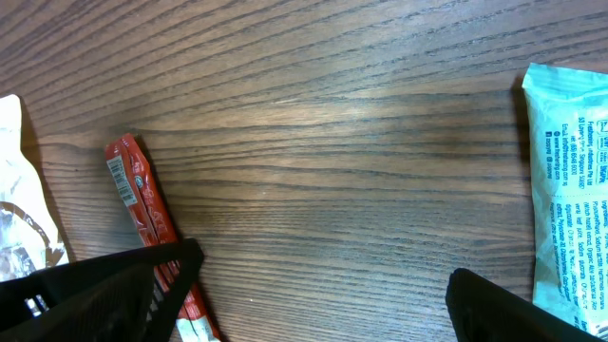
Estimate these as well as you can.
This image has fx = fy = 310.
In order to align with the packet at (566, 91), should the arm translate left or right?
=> right
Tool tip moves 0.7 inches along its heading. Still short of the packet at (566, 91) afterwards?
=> yes
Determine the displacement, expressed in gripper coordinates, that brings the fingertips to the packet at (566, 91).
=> right by 3.5 inches; up by 2.1 inches; forward by 1.3 inches
